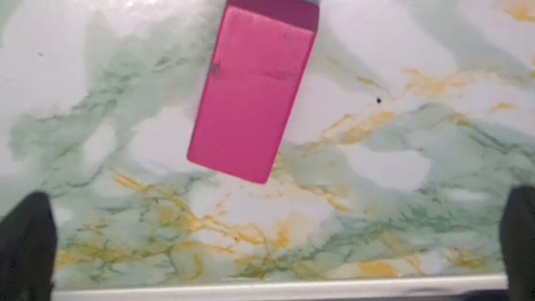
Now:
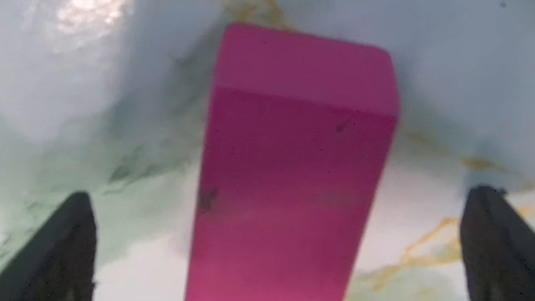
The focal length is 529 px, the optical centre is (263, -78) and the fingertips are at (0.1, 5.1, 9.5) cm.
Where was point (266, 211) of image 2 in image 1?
[243, 81]
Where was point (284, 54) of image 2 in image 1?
out of view
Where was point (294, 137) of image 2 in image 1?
[261, 39]
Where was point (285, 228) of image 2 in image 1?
[252, 93]
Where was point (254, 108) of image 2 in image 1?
[244, 22]
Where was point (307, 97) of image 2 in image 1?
[270, 19]
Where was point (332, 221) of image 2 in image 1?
[277, 92]
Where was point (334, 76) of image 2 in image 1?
[286, 12]
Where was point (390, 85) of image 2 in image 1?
[316, 22]
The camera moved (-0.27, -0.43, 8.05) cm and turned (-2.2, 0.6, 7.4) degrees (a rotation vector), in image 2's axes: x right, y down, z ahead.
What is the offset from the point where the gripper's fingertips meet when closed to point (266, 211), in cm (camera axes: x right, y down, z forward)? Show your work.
In image 1: (243, 81)
Lens distortion: small
Without the rotation = (243, 81) rotated by (2.2, -0.6, -7.4) degrees = (257, 61)
Disparity in y = 61 - 211 = -150 px
Pixels from centre = 61 - (-78) = 139 px
Depth = (focal length * move down - pixels from centre * move ahead) / disparity = (529 * (-0.43) - 139 * 8.05) / (-150) = (-227.47 - 1118.95) / (-150) = -1346.42 / (-150) = 9.0 cm
Right of the camera ~ 0.0 cm
Down from the camera ~ 4.6 cm
From the fingertips = (right, down, depth) - fingertips = (0.0, 4.6, 9.0) - (0.1, 5.1, 9.5) = (-0.1, -0.5, -0.5) cm
Is that point where the fingertips would close? yes
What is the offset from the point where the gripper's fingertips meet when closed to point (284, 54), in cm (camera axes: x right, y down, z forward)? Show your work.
In image 1: out of view, so can't triangulate
Depth ~ 8.5 cm
Right of the camera = (x - centre x) * depth / focal length = (284 - 263) * 8.5 / 529 = 0.3 cm
Down from the camera = (y - centre y) * depth / focal length = (54 - (-78)) * 8.5 / 529 = 2.1 cm
From the fingertips = (right, down, depth) - fingertips = (0.3, 2.1, 8.5) - (0.1, 5.1, 9.5) = (0.2, -3.0, -1.0) cm
Is that point where the fingertips would close? no
